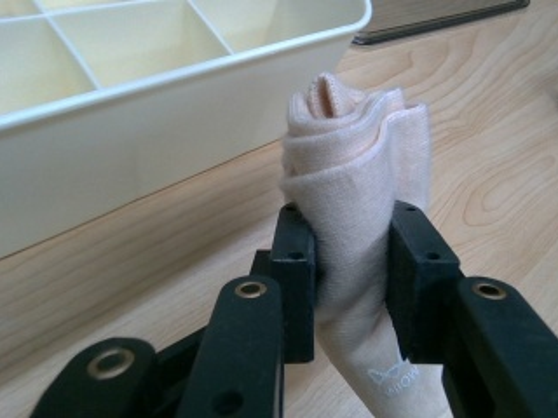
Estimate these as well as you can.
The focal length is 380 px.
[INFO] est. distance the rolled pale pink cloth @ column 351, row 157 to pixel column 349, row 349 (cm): 5
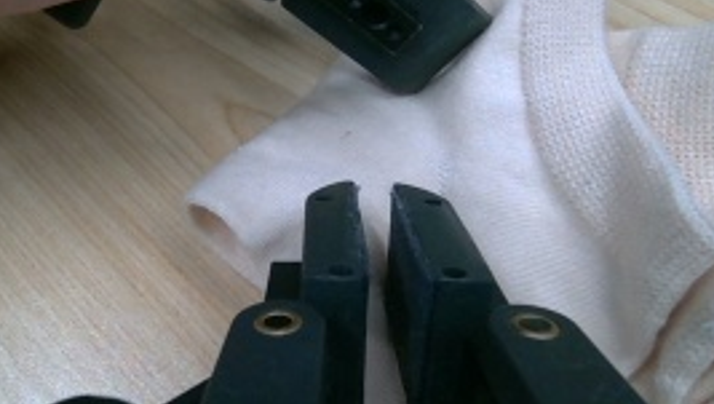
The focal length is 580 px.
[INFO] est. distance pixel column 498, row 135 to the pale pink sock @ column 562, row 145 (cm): 1
